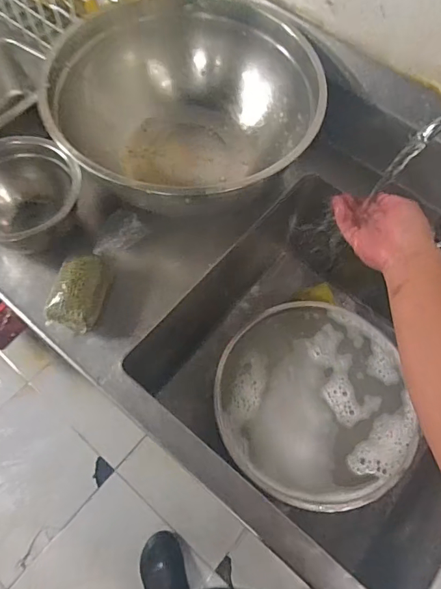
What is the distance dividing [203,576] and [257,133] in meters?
1.066

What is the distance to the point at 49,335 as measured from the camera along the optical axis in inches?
23.07

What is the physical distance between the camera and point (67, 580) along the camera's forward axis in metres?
1.143

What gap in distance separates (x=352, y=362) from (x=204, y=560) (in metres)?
0.798

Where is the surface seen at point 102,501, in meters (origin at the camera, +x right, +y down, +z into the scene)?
(-0.326, 0.571, 1.218)

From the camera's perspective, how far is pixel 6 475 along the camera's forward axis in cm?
123.7

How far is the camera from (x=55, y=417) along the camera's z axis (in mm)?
1298

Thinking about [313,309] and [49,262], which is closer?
[49,262]

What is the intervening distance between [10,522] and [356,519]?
0.961 meters

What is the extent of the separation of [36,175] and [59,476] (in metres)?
0.934

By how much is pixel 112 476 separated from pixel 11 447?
1.004 ft

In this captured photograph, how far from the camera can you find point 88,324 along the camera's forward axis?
0.571 m

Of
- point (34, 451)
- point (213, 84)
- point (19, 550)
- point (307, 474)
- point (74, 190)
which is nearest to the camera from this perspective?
point (74, 190)

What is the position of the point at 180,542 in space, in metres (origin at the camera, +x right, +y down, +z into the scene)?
(-0.107, 0.660, 1.176)

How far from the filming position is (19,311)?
60.0 centimetres

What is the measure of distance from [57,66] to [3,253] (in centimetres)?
27.1

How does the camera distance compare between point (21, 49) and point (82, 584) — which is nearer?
point (21, 49)

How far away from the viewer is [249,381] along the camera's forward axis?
69.5 centimetres

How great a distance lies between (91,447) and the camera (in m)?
1.268

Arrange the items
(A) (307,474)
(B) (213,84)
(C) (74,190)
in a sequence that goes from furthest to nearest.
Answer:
(B) (213,84)
(A) (307,474)
(C) (74,190)

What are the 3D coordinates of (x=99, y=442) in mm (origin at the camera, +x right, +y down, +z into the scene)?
(-350, 426, 1270)

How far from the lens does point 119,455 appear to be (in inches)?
49.47

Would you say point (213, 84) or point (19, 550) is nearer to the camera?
point (213, 84)
